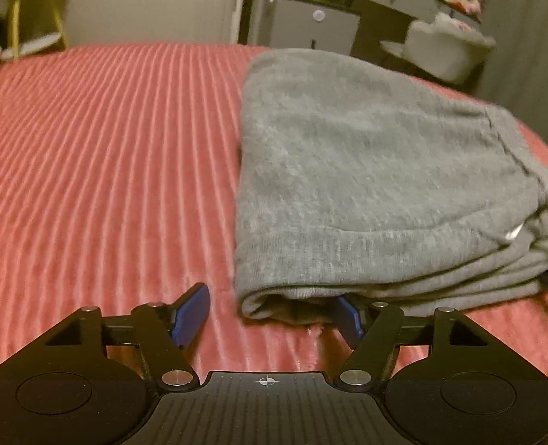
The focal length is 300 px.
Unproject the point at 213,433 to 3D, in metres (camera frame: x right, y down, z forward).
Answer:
(-0.011, 0.040, 0.046)

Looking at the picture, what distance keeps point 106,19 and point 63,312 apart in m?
1.779

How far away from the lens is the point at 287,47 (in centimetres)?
120.5

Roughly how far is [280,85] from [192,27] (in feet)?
5.209

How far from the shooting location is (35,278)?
13.5 centimetres

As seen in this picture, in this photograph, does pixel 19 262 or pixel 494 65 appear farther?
pixel 494 65

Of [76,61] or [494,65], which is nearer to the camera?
[76,61]

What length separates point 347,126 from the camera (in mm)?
213

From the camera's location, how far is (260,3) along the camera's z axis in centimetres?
119.4

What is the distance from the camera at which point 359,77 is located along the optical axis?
0.250 meters

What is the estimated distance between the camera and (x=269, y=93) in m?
0.212

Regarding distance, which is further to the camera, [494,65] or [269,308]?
[494,65]

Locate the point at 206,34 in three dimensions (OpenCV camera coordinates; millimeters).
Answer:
(-369, -1051, 1437)

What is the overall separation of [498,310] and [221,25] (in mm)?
1756

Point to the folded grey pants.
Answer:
[378,177]

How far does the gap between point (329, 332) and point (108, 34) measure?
1840 mm

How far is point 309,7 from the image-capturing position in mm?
1074

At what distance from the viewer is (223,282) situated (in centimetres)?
16.5
